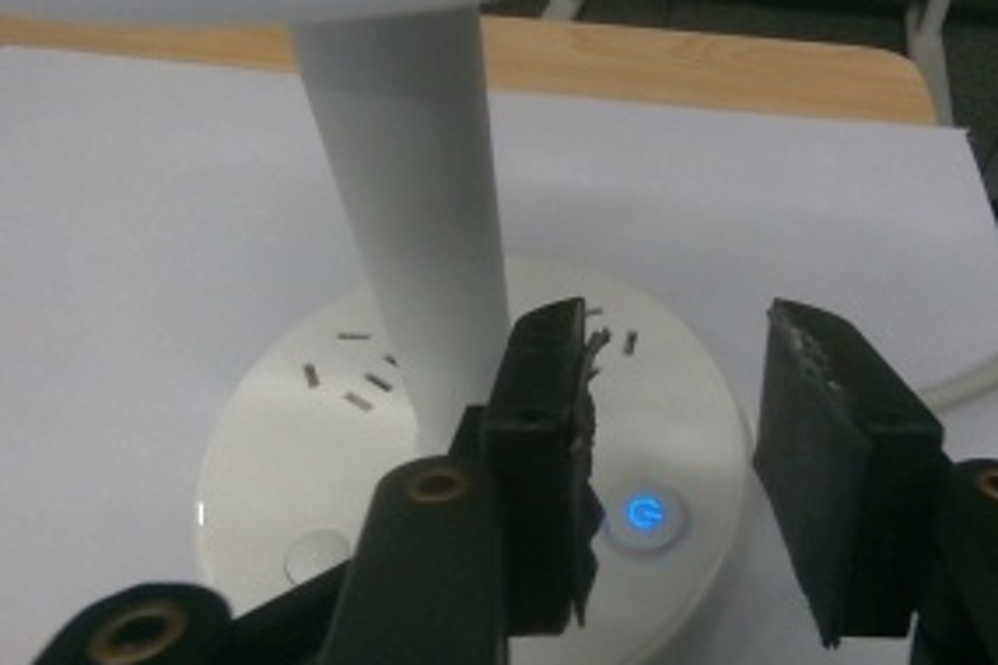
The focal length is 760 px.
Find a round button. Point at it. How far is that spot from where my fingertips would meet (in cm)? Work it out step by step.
Where the fingertips would meet: at (661, 369), depth ≈ 11.2 cm
Round button: at (646, 509), depth ≈ 15.2 cm
Ahead = object depth - fingertip depth = 15.2 - 11.2 = 4.0 cm
Right of the fingertips ≈ 0.0 cm
Down from the fingertips ≈ 3.0 cm
Total distance = √(ahead² + right² + down²) = √(4.0² + 0.0² + 3.0²) = 5.0 cm
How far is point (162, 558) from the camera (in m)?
0.176
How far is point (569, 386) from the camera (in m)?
0.080
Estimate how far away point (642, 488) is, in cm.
15.6
